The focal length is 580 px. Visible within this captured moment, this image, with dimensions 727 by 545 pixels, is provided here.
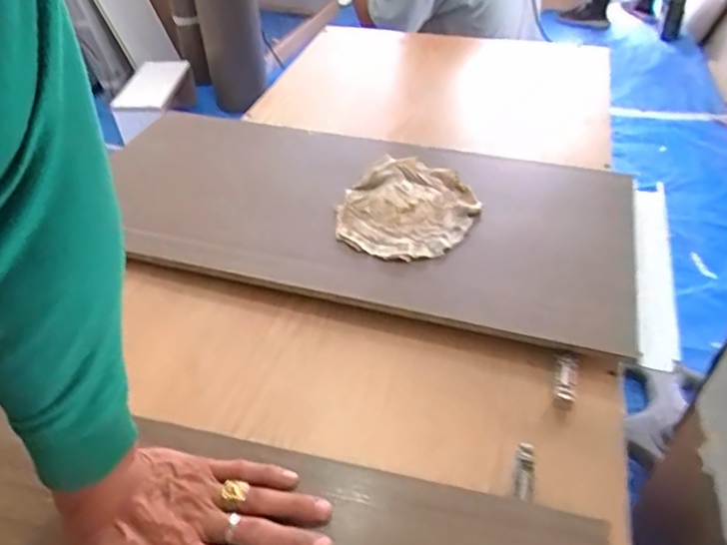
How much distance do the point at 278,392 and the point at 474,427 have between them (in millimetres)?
213

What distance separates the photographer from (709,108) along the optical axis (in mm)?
2211

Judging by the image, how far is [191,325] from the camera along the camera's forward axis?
66.8 cm

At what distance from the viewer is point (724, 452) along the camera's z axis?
45.8cm

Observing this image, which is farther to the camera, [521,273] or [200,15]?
[200,15]

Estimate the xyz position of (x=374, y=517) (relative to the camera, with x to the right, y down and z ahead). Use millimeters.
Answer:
(9, 191, 453)

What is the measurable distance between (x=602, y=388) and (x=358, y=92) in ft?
3.379

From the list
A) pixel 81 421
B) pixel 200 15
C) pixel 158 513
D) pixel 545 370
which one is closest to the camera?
pixel 81 421

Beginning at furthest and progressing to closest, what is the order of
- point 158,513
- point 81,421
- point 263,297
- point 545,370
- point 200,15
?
1. point 200,15
2. point 263,297
3. point 545,370
4. point 158,513
5. point 81,421

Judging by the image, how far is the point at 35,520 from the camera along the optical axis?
1.524 feet

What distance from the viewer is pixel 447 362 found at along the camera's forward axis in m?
0.604

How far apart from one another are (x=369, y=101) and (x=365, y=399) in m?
0.910

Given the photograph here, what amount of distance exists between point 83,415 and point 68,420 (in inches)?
0.52

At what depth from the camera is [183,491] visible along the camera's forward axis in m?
0.442

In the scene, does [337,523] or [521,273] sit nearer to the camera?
[337,523]

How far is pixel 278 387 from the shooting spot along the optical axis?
636mm

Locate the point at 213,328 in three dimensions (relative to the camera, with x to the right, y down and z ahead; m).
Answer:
(-0.172, 0.064, 0.665)

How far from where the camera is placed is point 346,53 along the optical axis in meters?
1.464

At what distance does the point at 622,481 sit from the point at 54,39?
53.3 centimetres

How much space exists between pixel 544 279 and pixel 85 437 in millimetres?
486

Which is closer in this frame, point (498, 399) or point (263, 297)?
point (498, 399)

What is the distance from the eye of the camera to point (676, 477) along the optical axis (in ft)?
1.712

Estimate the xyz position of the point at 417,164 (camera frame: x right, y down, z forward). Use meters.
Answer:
(0.073, -0.146, 0.784)
